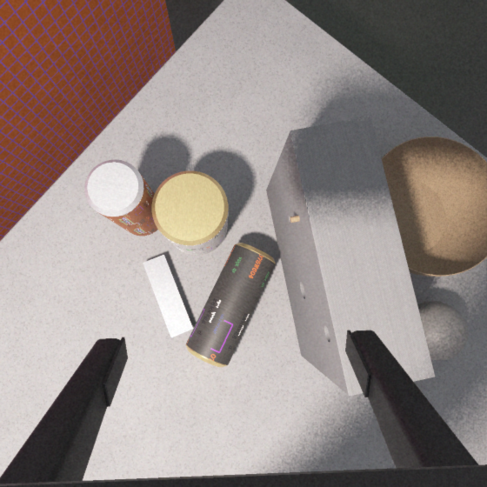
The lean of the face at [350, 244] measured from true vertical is 90°.
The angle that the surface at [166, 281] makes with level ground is 0°.
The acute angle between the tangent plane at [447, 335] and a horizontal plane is 8°.
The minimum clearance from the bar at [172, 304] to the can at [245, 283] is 4 mm.
